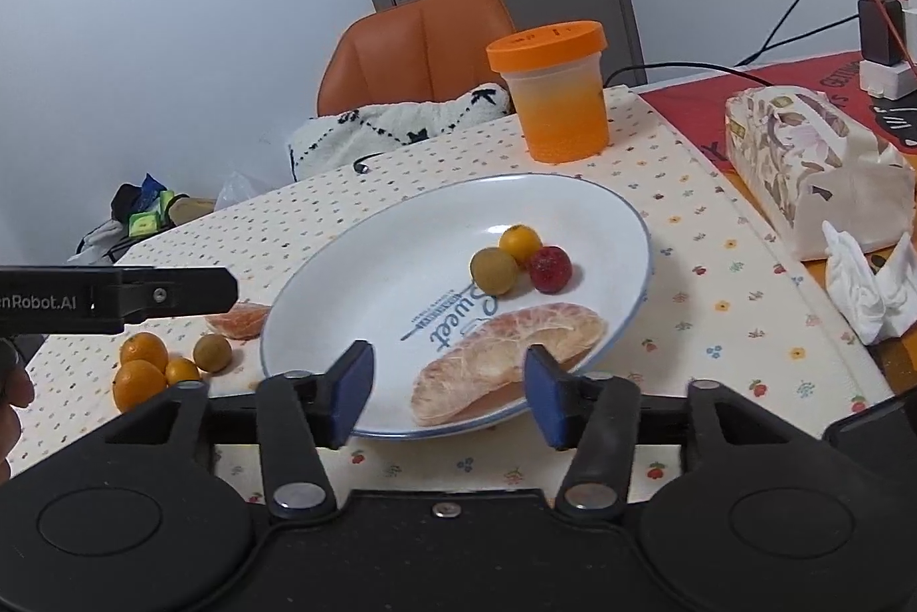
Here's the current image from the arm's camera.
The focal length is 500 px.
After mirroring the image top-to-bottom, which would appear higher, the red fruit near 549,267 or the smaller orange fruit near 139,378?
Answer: the smaller orange fruit
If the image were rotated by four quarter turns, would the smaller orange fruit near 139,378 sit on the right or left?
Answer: left
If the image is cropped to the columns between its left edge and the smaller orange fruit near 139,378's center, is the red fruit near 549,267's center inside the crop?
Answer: no
